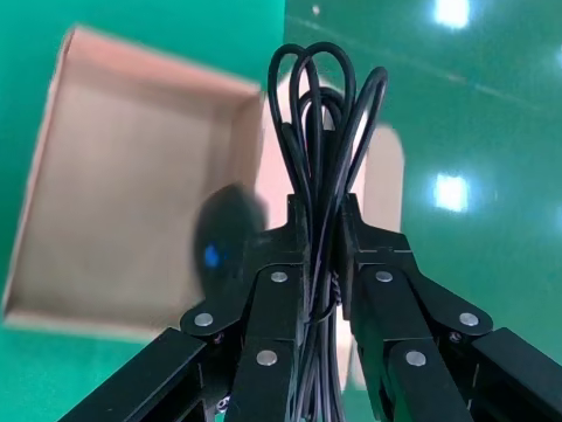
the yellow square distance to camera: yellow square not visible
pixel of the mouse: 220,233
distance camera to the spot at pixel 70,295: 0.390 metres
